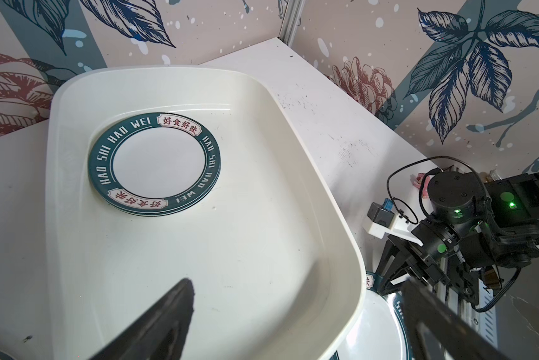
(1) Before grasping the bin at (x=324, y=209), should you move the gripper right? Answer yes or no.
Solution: yes
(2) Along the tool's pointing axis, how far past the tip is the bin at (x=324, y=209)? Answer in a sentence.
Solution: In the gripper's forward direction, the gap from the tips to the bin at (x=324, y=209) measures 9.1 inches.
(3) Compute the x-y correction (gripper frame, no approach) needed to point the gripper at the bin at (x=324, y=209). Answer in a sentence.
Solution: In the gripper frame, pointing the fingers straight at the bin at (x=324, y=209) calls for a shift of 1.9 inches to the right and 5.4 inches down.
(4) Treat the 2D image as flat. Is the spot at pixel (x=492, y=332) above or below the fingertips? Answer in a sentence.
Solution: The spot at pixel (x=492, y=332) appears below the fingertips in the 2D image.
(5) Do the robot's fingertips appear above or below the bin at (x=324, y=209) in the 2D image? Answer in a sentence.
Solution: The robot's fingertips appear below the bin at (x=324, y=209) in the 2D image.
